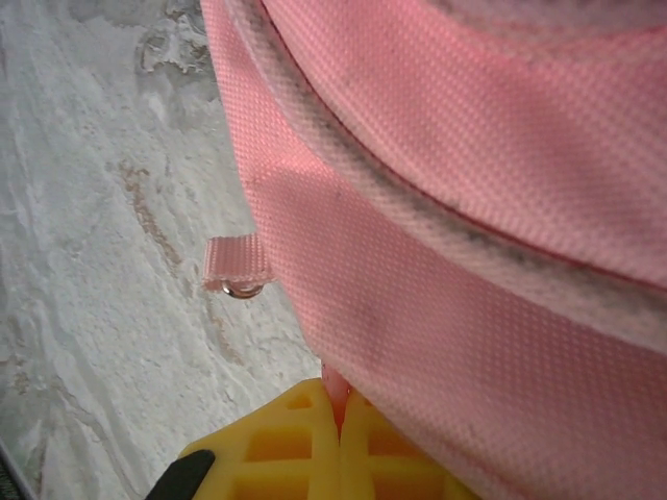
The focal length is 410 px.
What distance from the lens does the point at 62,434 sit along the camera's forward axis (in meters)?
0.238

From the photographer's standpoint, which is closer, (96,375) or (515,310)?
(515,310)

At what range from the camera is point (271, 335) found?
5.84 inches

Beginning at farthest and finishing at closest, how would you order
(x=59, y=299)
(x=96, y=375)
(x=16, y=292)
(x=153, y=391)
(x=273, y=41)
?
(x=16, y=292), (x=59, y=299), (x=96, y=375), (x=153, y=391), (x=273, y=41)

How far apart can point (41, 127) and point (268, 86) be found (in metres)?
0.253

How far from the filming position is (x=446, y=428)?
0.197 ft

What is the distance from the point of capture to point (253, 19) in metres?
0.084

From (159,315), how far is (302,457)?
0.135m

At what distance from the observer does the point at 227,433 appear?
69mm

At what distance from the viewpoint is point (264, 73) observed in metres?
0.085

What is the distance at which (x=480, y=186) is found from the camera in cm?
6.3

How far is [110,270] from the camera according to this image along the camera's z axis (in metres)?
0.211

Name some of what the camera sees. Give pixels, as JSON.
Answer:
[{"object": "metal ring", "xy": [244, 294]}]

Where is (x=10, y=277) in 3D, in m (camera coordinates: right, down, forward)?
(-0.229, 0.019, 0.285)

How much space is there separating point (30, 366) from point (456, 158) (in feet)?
1.014

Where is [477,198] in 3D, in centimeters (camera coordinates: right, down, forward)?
(2.2, -0.8, 6.3)

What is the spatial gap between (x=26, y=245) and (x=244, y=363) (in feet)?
0.699
